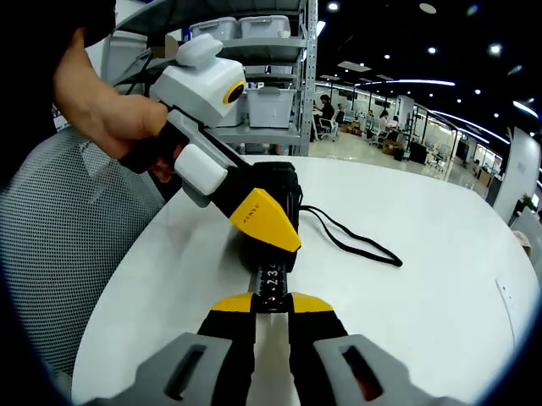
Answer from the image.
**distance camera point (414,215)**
248 mm, roughly.

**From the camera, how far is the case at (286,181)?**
Approximately 140 mm.

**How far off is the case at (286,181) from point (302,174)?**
That's roughly 225 mm.

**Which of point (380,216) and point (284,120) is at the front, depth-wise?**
Point (380,216) is nearer the lens.

